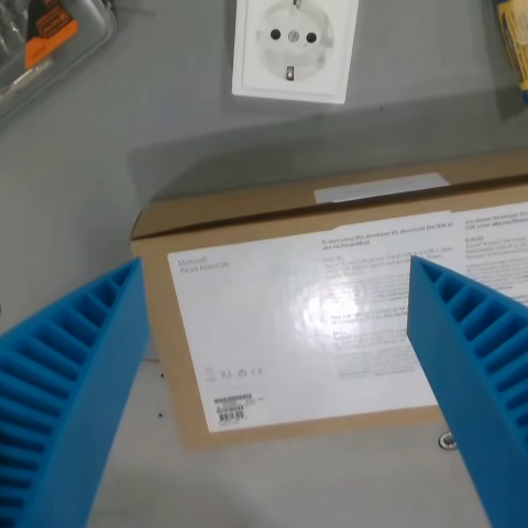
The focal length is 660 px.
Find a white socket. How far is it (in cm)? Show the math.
Location: (294, 44)
Edge pixels: (234, 44), (351, 52)
Apparent size = √((351 − 234)² + (52 − 44)²) = 117 px
Actual size ≈ 6.0 cm
Distance = focal length × actual size / apparent size = 660 × 6.0 / 117 = 33.8 cm
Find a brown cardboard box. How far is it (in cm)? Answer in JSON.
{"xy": [194, 222], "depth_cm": 37.5}
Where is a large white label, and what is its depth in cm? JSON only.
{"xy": [296, 319], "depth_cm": 39.6}
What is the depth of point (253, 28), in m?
0.339
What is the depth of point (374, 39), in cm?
38.6
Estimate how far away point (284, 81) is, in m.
0.349
